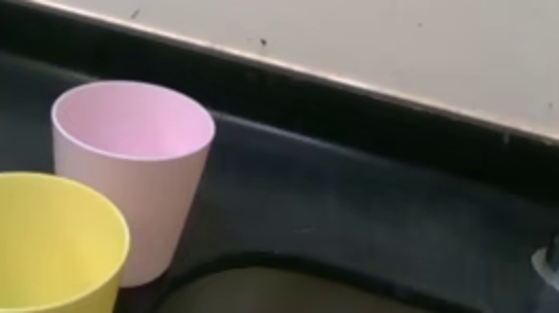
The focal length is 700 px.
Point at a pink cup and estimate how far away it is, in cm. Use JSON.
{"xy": [132, 125], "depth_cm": 36.0}
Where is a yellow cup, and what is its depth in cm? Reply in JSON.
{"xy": [13, 240], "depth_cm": 28.3}
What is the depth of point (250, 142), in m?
0.49
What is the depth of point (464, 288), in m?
0.39
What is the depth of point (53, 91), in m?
0.51
